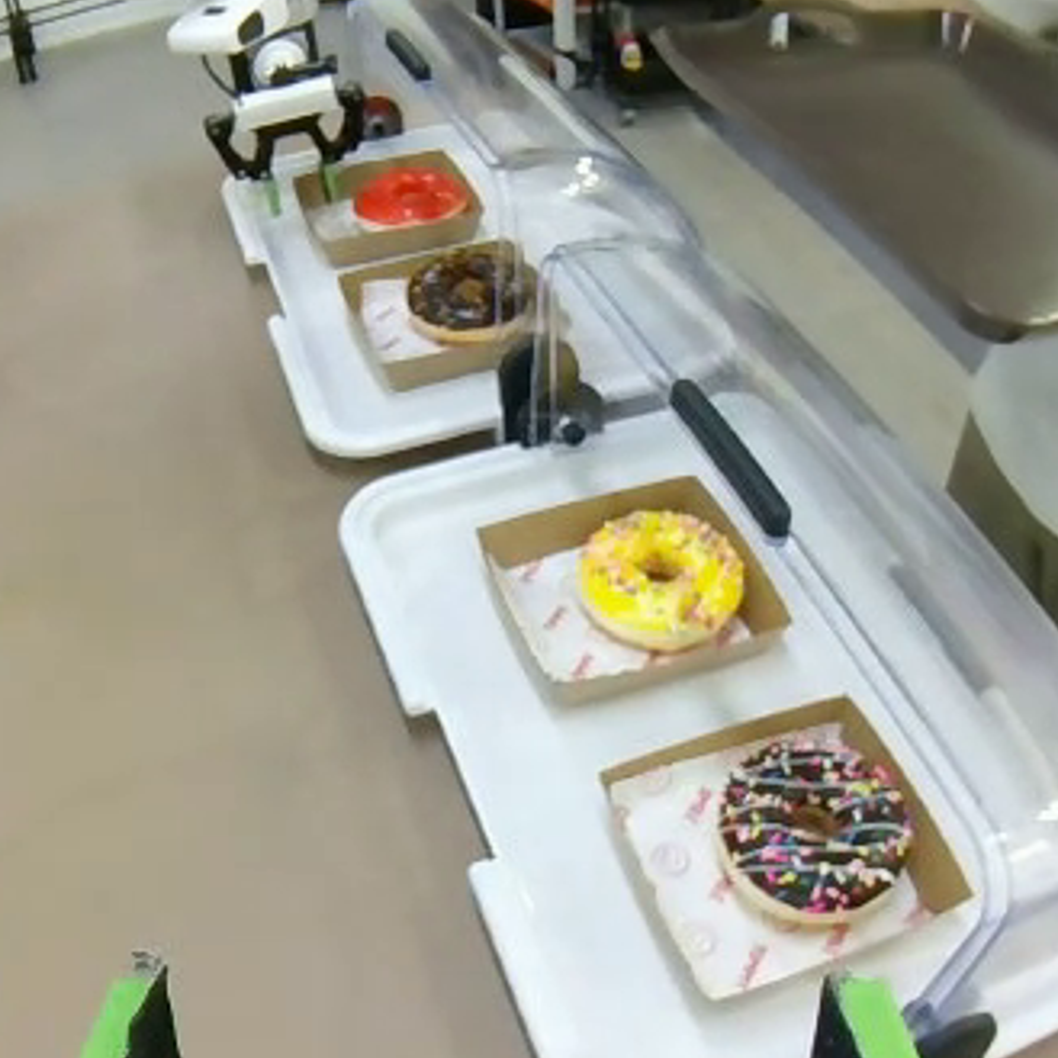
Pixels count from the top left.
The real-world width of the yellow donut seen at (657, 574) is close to 9.0 centimeters.
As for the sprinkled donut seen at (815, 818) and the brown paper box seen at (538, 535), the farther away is the brown paper box.
